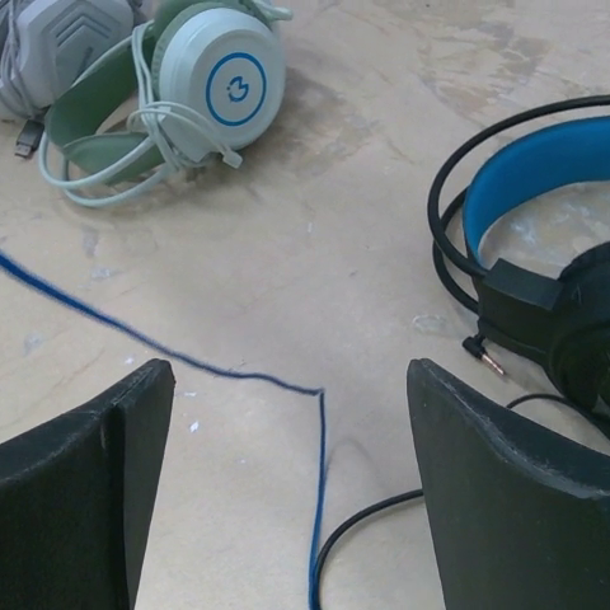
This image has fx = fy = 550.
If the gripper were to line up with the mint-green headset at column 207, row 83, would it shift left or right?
left
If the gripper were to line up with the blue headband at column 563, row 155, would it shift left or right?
right
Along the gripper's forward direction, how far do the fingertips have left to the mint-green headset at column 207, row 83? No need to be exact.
28 cm
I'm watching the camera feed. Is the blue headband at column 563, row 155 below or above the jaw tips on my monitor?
above
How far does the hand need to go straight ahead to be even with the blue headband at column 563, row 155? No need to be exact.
20 cm
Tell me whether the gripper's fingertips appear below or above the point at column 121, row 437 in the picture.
above
